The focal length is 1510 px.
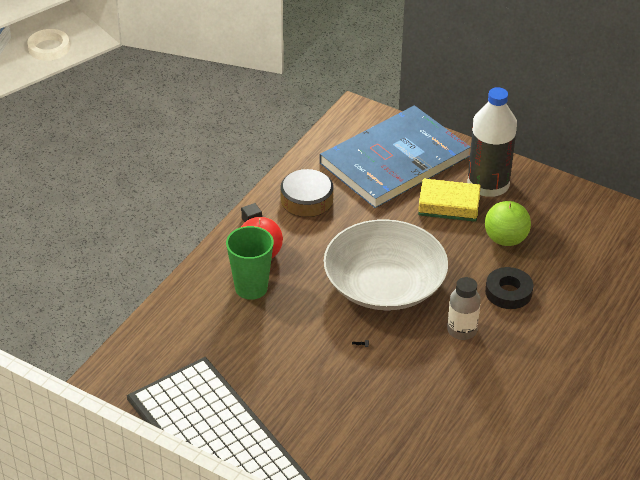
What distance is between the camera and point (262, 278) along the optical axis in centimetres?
224.5

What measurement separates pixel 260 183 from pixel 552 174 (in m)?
0.482

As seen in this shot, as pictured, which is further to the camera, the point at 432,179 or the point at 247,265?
the point at 432,179

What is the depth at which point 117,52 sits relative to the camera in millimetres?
3946

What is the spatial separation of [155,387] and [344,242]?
1.283 feet

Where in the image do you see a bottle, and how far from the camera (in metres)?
(464,309), 2.172 metres

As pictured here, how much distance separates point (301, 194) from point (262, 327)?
26.6 centimetres

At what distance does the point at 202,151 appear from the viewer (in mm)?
3656

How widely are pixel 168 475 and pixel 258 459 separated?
297 millimetres

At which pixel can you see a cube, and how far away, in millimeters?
(250,212), 2379 millimeters

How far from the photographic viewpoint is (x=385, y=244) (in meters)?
2.340

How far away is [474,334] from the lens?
2.220m

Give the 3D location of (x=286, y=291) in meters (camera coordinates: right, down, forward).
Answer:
(-0.051, 0.078, 2.287)

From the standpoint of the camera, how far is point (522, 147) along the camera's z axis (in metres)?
2.819

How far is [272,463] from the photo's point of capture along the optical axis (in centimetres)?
202.6

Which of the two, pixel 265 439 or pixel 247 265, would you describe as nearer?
pixel 265 439

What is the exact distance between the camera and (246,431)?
2.066m

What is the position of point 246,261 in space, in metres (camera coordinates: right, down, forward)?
(-0.108, 0.031, 2.205)

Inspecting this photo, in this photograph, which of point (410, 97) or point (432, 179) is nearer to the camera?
point (432, 179)
